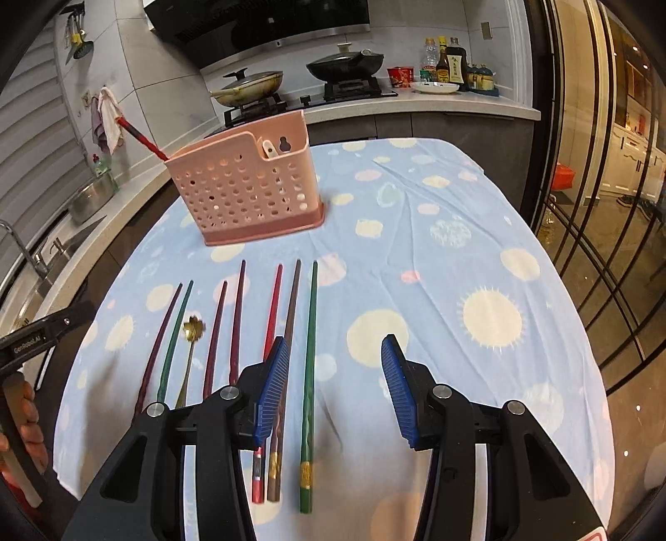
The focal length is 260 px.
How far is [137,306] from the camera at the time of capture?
293mm

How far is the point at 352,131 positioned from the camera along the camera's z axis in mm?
745

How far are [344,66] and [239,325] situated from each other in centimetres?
97.5

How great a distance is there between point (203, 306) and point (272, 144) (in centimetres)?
22.2

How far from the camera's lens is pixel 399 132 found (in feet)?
2.413

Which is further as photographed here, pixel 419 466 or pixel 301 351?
pixel 301 351

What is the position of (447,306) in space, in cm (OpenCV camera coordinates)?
(10.1, 2.4, 21.6)

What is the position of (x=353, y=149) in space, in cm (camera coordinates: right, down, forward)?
(3.9, -27.8, 50.2)

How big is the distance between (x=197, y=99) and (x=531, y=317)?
152.6 cm

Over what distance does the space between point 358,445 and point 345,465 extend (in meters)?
0.018

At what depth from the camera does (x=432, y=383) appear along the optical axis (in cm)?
8.3

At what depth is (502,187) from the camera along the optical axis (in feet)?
2.756

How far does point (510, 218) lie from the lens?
284 mm

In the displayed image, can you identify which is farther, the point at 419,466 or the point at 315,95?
the point at 315,95

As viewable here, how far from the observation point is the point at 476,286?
0.735ft

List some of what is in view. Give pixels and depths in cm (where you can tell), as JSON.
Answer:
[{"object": "white utensil handle", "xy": [268, 148]}, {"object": "brown chopstick", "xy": [291, 307], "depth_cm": 24.6}, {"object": "gold spoon", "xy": [192, 333], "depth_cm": 23.7}]

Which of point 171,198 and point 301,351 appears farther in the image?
point 171,198

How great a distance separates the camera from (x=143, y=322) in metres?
0.269
